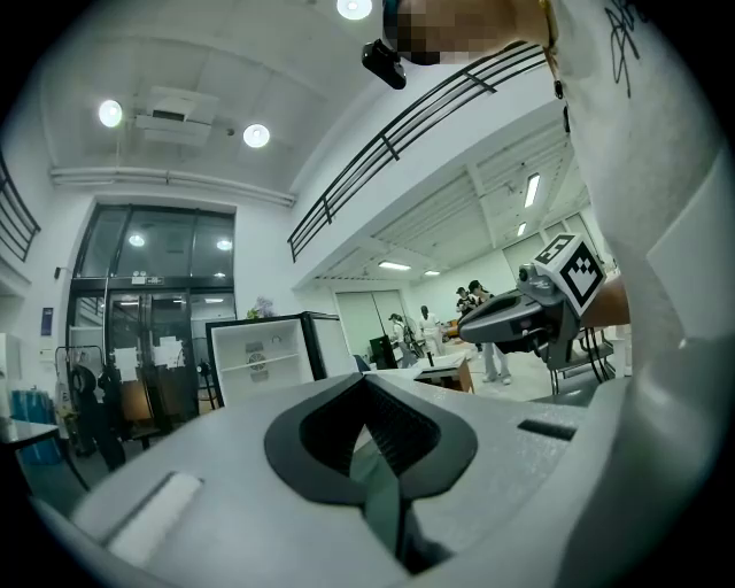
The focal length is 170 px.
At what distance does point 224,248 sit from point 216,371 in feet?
12.893

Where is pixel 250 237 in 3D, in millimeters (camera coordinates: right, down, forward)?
(-2563, -1240, 3381)

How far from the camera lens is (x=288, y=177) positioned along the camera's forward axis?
3.864m

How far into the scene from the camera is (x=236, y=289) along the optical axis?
2.879 metres

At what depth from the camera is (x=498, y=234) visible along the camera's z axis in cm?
410.3

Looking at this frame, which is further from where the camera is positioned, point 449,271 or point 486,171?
point 449,271

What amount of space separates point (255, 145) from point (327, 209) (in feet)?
7.051

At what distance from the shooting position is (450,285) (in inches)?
235.74

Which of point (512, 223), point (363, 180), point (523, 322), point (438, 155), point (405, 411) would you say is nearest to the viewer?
point (405, 411)

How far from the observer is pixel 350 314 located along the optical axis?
480.7 centimetres

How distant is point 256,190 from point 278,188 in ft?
1.990

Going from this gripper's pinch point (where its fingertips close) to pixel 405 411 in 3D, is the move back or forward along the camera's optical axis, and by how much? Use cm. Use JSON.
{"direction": "back", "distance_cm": 4.4}

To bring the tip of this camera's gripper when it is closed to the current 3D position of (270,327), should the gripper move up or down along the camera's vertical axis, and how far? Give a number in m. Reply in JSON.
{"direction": "down", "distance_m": 0.115}

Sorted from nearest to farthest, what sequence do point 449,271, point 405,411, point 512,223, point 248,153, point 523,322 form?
point 405,411 → point 523,322 → point 248,153 → point 512,223 → point 449,271

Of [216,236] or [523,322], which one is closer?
[523,322]

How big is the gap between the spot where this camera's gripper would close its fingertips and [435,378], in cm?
206.3

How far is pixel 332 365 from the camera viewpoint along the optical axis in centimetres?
80.7

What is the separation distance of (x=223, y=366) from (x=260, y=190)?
4479 mm

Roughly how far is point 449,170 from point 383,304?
4.585 meters

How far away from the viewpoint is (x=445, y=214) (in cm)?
284.3

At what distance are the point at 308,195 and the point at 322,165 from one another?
29.99 inches

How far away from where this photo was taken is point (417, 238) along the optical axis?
3.527m

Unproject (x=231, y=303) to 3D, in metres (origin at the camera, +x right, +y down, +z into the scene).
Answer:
(-2.715, 0.232, 3.005)

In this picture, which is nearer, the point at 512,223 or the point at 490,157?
the point at 490,157

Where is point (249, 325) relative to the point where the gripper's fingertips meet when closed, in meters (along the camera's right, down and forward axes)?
(-0.476, 0.081, 0.511)

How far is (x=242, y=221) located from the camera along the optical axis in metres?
3.331

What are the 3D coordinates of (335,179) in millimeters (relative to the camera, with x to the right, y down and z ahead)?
(-540, -2066, 2828)
